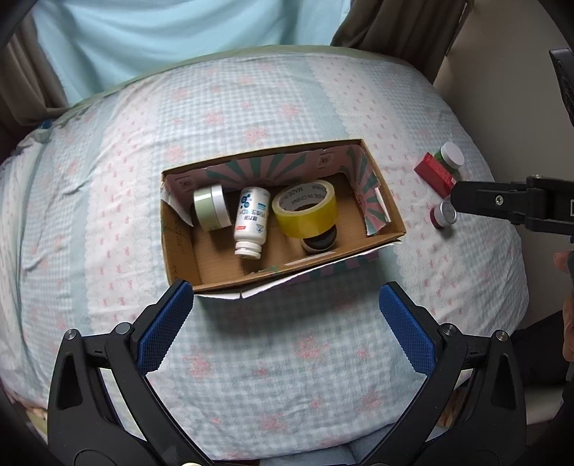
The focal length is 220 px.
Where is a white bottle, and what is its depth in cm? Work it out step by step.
Location: (250, 233)
Opposite edges: (247, 258), (254, 186)
Size in the image = √((254 - 247)² + (258 - 186)²) = 72 px
True size ≈ 10.8 cm
Distance from the camera = focal length × true size / size in the image = 220 × 10.8 / 72 = 33.0 cm
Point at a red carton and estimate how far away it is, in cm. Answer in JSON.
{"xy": [429, 169], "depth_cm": 39.9}
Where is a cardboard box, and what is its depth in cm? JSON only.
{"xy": [198, 256], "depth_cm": 33.2}
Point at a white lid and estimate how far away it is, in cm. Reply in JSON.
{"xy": [453, 156], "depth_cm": 39.8}
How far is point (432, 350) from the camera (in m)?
0.06
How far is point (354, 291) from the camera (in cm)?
33.7
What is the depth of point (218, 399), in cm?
24.9
